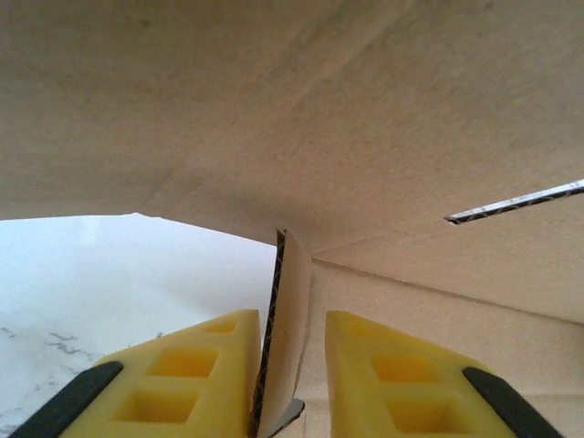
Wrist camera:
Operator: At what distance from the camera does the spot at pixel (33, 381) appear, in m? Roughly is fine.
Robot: Around 0.10 meters.
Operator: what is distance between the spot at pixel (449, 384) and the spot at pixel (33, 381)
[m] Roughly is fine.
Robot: ~0.11 meters
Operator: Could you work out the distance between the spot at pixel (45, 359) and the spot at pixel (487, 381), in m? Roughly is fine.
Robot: My estimate is 0.11 meters.
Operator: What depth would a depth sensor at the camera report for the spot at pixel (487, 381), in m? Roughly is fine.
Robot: The depth is 0.06 meters.
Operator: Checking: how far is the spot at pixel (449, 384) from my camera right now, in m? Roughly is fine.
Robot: It's 0.06 meters away.
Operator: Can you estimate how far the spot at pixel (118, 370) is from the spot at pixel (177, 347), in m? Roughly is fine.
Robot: About 0.01 meters apart.
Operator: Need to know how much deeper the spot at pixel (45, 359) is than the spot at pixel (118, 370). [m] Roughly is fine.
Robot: 0.04 meters.
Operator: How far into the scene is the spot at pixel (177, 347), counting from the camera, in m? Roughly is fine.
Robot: Roughly 0.07 meters from the viewpoint.
